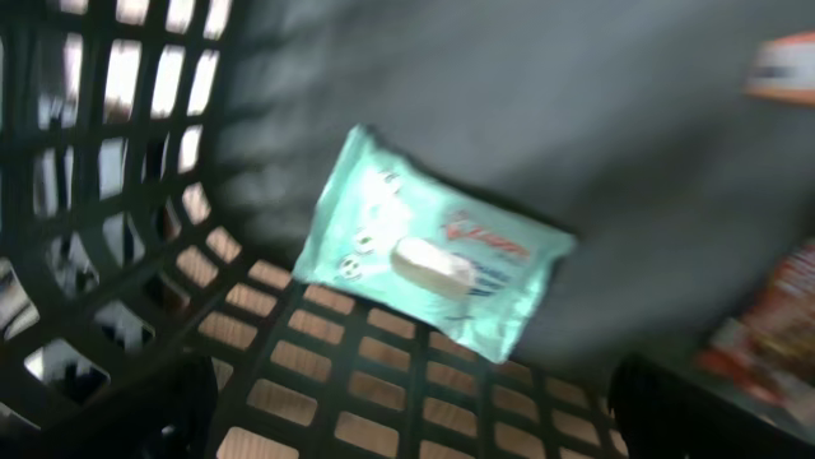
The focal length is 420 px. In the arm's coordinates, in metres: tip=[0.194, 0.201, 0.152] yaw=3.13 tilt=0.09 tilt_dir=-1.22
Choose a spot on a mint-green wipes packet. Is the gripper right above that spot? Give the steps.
Mint-green wipes packet: at (433, 256)
Spot straight below the gripper: (416, 208)
Gap right in the picture ≈ 0.009 m
Gap up in the picture ≈ -0.022 m
Picture right, in the arm's axes = (cos(yaw), sin(yaw)) = (cos(3.13), sin(3.13)) = (-1.000, 0.012)
Picture up, in the arm's axes = (-sin(yaw), cos(yaw)) = (-0.012, -1.000)
Move = gap right × picture right + gap up × picture up = 0.009 × (-1.000, 0.012) + (-0.022) × (-0.012, -1.000) = (-0.009, 0.022) m
Target = tip + move = (0.194, 0.201) + (-0.009, 0.022) = (0.185, 0.223) m
Length of the move = √((-0.009)² + 0.022²) = 0.024 m
Lined up (within 0.02 m)? 0.024 ≥ 0.02, so no
